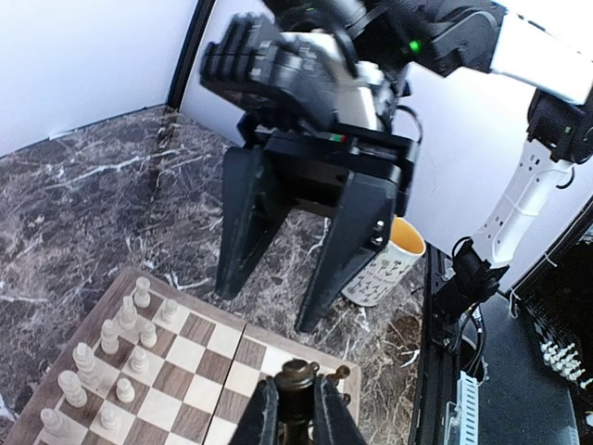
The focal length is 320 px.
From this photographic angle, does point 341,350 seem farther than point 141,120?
No

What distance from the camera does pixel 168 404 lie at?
22.5cm

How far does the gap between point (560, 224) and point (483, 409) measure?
1.569 ft

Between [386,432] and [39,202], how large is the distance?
52.8cm

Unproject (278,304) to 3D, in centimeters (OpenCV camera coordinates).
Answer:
(-1.3, 10.2, 39.6)

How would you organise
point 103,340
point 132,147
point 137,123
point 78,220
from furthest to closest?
point 137,123, point 132,147, point 78,220, point 103,340

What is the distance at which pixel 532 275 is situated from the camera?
0.619 m

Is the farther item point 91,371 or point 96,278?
point 96,278

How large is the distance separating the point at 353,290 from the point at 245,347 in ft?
0.632

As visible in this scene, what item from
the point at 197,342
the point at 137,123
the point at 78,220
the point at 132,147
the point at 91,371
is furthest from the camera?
the point at 137,123

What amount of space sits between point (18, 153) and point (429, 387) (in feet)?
2.387

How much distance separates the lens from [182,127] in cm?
65.0

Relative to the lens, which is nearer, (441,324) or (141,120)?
(441,324)

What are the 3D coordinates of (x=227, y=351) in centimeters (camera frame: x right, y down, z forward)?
(-6.0, 12.4, 28.9)

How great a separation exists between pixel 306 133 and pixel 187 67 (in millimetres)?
703

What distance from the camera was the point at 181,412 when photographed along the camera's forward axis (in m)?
0.225

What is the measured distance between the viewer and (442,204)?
671 millimetres

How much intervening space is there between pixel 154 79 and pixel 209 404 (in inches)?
27.65

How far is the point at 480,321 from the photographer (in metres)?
0.508

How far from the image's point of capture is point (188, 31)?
0.656 meters

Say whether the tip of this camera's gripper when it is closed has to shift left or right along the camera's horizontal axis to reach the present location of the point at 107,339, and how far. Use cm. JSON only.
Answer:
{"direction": "left", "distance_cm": 15.1}

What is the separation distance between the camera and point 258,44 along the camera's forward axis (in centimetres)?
9.0

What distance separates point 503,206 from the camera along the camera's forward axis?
14.75 inches

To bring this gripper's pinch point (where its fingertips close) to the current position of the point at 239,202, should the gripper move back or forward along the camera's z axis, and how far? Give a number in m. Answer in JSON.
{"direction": "forward", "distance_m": 0.070}

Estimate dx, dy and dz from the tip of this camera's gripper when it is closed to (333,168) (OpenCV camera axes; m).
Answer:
(0.019, -0.081, 0.060)

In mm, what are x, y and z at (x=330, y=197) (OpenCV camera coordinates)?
(25, -16, 192)

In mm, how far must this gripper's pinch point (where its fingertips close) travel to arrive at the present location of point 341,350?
310
